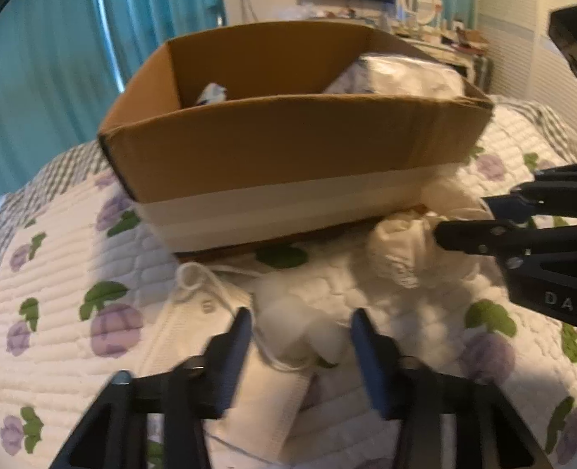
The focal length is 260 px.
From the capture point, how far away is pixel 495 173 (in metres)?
0.21

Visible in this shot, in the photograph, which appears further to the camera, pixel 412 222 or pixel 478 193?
pixel 478 193

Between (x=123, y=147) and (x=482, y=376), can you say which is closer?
(x=123, y=147)

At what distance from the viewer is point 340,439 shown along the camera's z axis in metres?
0.10

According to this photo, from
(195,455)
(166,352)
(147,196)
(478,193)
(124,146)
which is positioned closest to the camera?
(195,455)

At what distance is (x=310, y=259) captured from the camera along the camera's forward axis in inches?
6.71

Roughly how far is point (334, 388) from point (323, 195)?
4.14 inches

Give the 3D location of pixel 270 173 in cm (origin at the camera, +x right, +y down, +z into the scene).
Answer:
(-0.8, -2.8, 11.2)

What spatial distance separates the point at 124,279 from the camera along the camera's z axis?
0.16 m

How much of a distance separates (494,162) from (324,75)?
22.1cm

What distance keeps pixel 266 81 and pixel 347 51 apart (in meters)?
0.10

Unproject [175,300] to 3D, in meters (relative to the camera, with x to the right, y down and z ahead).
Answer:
(-0.071, 0.040, 0.146)

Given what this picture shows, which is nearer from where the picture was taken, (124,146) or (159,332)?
(124,146)

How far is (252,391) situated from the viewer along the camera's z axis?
0.12 meters

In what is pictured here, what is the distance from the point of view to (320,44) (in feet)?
0.71

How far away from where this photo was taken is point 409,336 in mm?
134

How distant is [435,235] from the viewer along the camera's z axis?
5.24 inches

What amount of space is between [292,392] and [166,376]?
0.241 feet

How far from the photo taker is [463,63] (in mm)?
1314

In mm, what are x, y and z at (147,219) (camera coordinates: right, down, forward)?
(-74, -9, 119)

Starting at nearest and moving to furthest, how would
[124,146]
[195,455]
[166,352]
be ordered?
[195,455] < [124,146] < [166,352]

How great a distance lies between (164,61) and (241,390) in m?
0.26

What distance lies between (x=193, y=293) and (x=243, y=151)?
95 mm
